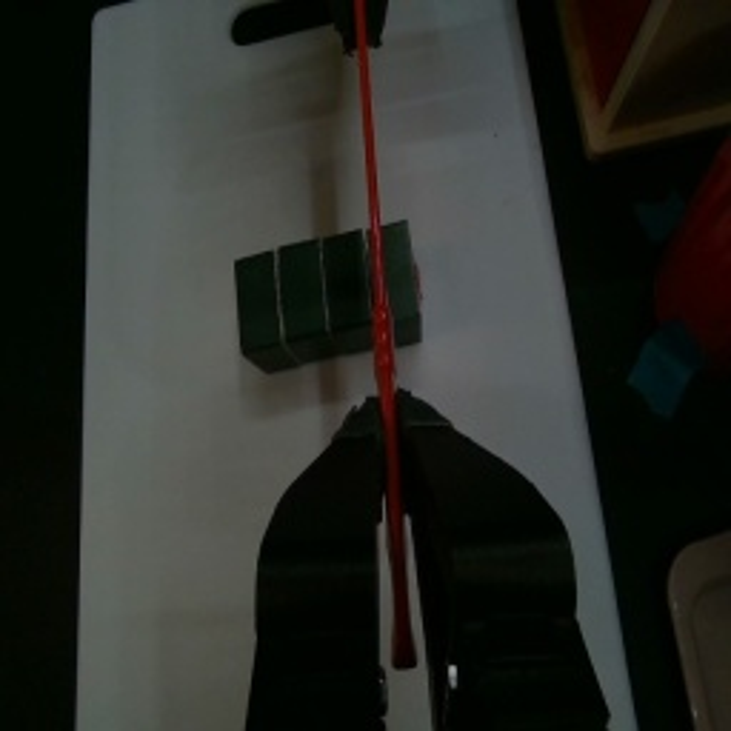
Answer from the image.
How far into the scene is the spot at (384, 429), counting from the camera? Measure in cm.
around 11.7 cm

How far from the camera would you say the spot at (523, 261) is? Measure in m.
around 0.244 m

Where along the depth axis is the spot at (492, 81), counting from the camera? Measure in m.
around 0.265 m

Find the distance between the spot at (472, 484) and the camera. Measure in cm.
around 8.8 cm

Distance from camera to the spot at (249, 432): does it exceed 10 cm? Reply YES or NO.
YES

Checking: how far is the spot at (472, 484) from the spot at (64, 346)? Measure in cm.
around 27.3 cm

